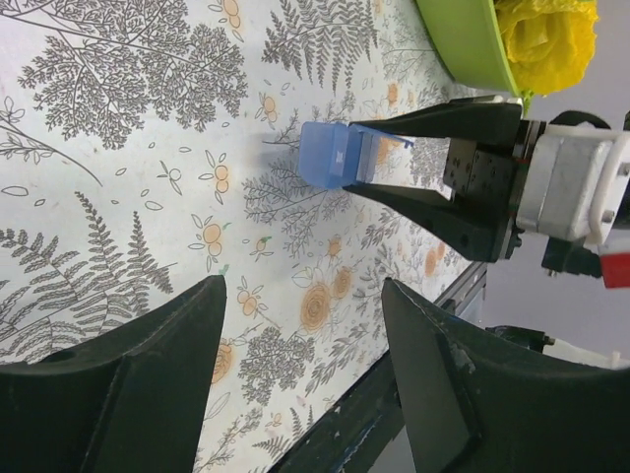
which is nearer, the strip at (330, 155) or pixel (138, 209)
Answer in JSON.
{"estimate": "pixel (138, 209)"}
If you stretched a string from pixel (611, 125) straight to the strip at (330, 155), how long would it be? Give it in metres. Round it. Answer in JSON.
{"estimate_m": 0.58}
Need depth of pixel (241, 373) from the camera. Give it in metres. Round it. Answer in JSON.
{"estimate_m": 0.26}
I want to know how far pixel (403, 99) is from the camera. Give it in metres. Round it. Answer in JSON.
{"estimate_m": 0.41}
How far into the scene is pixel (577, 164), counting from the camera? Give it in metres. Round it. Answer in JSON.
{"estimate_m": 0.18}
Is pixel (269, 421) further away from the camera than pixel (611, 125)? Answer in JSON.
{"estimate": false}
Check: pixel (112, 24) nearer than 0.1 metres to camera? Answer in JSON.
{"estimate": false}
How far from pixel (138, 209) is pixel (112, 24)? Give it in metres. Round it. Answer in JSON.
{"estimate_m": 0.08}
